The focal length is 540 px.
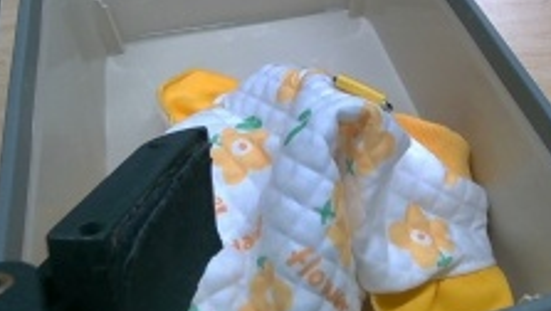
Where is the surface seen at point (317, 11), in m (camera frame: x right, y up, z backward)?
(0.029, 0.099, -0.363)

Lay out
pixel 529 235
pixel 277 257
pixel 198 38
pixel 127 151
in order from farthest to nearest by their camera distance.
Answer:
pixel 198 38 > pixel 127 151 > pixel 529 235 > pixel 277 257

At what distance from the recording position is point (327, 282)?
17.3cm

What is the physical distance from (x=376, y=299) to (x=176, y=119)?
0.132 m

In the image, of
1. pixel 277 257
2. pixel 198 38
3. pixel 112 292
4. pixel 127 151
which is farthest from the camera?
pixel 198 38

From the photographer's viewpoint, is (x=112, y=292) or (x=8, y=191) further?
(x=8, y=191)

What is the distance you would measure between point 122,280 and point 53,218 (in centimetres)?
15.2

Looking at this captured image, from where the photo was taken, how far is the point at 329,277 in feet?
0.571

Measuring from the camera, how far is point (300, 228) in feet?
0.568

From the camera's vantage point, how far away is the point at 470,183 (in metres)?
0.230

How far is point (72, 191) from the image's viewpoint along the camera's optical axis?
238 mm

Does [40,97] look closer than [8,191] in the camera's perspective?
No

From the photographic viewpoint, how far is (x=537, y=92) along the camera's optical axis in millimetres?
197

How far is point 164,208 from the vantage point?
80 mm

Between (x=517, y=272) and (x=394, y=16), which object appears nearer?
(x=517, y=272)

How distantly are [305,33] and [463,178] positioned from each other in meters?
0.168

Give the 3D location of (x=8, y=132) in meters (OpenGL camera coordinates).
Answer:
(-0.090, 0.008, -0.196)

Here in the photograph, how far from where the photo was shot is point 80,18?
312 mm

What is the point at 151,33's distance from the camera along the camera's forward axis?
1.151 ft

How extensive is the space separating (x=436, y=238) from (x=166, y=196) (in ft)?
0.531

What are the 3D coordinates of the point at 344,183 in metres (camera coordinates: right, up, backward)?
(0.026, -0.010, -0.195)

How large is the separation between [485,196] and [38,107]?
0.630ft

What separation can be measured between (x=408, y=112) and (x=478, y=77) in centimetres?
7.7
